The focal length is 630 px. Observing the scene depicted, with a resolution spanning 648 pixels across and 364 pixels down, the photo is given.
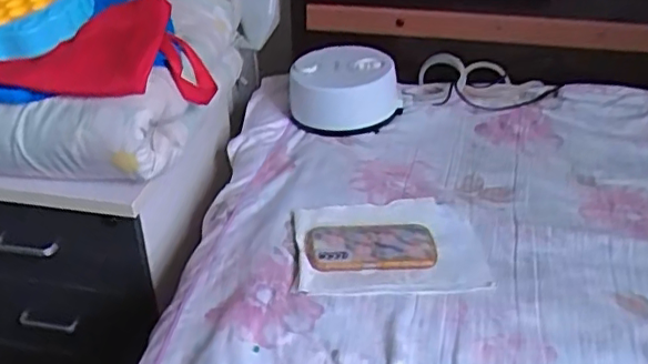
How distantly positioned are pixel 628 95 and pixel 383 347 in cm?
93.4

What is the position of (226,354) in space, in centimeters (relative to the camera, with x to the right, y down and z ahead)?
(-10.8, 19.1, 70.4)

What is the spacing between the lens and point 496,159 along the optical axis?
1.12 m

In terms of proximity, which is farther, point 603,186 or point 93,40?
point 603,186

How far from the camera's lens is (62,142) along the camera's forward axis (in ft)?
2.79

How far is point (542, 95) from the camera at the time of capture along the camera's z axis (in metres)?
1.32

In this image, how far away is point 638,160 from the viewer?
1.15 m

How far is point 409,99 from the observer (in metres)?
1.28

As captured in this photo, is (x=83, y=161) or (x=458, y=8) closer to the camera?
(x=83, y=161)

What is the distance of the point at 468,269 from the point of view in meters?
0.84

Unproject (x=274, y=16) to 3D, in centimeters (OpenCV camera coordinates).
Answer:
(-10.2, -34.2, 131.0)

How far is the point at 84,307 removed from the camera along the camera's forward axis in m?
1.03

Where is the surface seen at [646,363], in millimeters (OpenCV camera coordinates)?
(363, 205, 716)

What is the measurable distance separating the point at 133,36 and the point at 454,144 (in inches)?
23.11

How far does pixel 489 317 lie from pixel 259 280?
0.29 meters

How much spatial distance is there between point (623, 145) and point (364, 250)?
622mm

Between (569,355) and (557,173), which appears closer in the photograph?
(569,355)

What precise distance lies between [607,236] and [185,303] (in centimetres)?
60.5

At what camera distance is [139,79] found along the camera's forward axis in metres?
0.83

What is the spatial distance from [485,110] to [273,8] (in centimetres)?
46.8

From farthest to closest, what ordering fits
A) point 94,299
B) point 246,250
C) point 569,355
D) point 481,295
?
point 94,299
point 246,250
point 481,295
point 569,355

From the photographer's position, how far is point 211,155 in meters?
1.16

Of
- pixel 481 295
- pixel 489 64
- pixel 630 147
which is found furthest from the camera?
pixel 489 64
